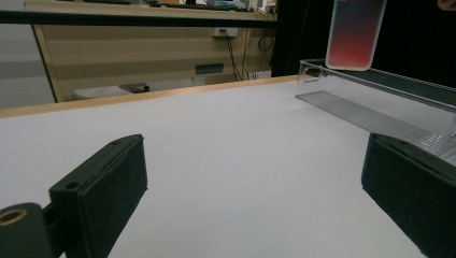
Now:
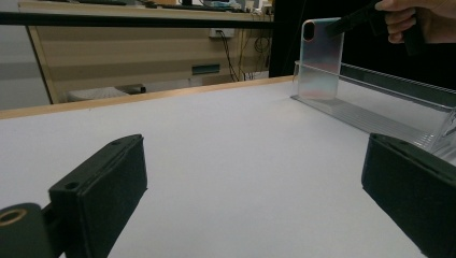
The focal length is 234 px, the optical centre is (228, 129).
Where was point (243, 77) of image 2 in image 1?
[246, 77]
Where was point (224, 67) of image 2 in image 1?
[227, 66]
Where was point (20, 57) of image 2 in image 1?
[26, 56]
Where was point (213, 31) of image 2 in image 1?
[217, 30]
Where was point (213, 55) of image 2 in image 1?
[216, 54]
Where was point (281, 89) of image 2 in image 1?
[285, 89]
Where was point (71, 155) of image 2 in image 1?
[75, 154]
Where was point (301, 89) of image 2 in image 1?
[306, 89]
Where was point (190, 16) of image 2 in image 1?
[194, 15]
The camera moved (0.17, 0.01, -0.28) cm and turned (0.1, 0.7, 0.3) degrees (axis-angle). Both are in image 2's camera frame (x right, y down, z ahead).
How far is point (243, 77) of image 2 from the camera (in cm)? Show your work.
Match in image 1: (246, 77)
Lens distortion: small
Corrected for the turn = (246, 77) rotated by (-0.1, -0.7, -0.3) degrees = (243, 77)
Parallax in x = 243 - 243 = 0 px, too small to triangulate
Depth by eye: about 175.1 cm
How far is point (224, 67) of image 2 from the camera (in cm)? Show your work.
Match in image 1: (227, 66)
Lens distortion: small
Corrected for the turn = (227, 66) rotated by (-0.1, -0.7, -0.3) degrees = (224, 66)
Parallax in y = 66 - 67 = -1 px, too small to triangulate
Depth by eye: about 166.2 cm
